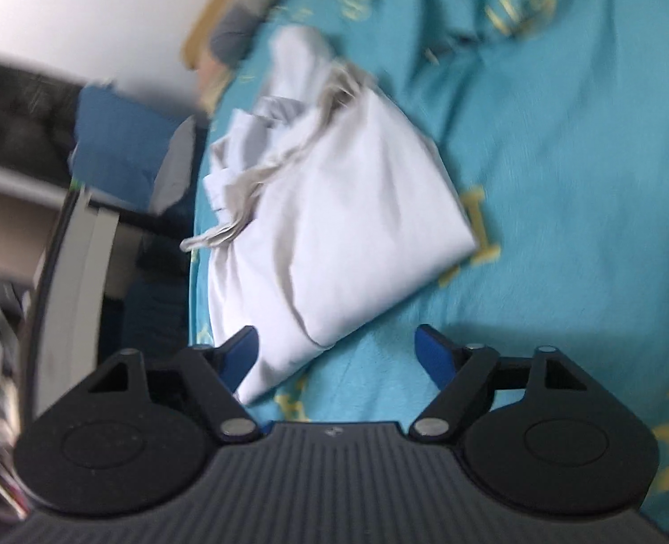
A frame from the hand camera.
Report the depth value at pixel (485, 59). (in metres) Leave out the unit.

0.189

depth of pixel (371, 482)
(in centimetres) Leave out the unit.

4.6

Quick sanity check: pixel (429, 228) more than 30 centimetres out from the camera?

No

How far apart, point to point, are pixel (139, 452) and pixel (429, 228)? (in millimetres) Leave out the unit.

157

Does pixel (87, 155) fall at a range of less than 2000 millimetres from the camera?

Yes

